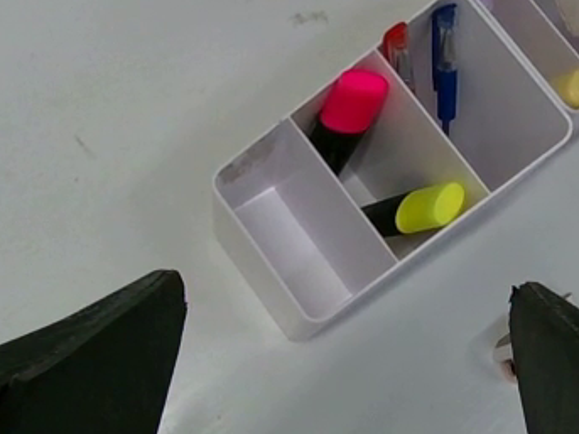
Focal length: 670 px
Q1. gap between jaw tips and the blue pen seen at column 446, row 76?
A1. 23.0 cm

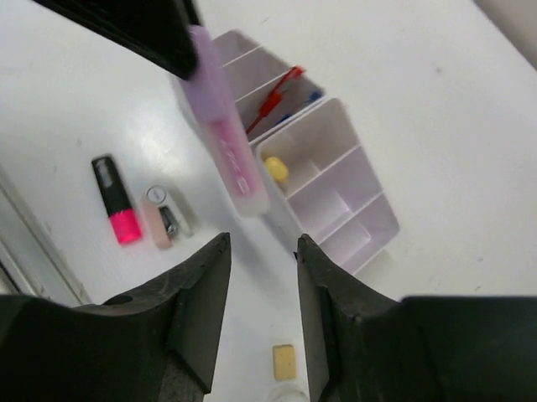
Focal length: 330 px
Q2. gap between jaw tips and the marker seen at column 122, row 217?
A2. 26.5 cm

